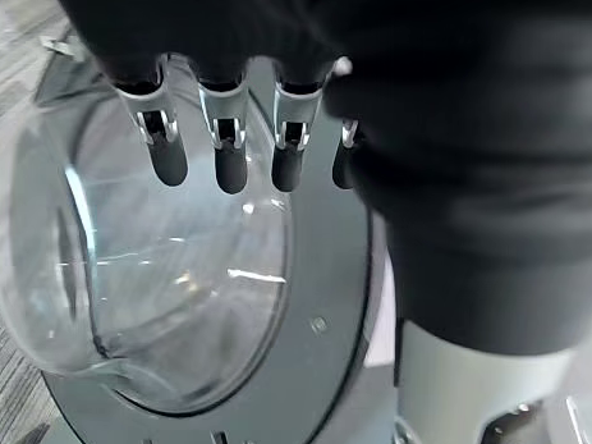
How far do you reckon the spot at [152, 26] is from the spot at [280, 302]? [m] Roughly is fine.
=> about 0.23 m
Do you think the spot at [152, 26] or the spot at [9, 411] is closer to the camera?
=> the spot at [152, 26]
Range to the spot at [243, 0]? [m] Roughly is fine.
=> about 0.07 m
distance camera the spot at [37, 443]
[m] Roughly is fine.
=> about 0.57 m
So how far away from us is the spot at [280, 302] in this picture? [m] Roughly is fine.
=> about 0.28 m
